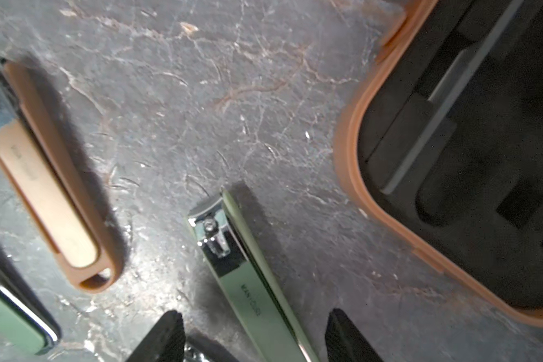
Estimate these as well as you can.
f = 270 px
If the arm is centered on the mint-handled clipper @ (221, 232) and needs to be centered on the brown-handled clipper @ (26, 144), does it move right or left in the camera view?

left

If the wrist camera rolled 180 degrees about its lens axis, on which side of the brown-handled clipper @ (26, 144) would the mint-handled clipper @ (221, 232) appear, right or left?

left

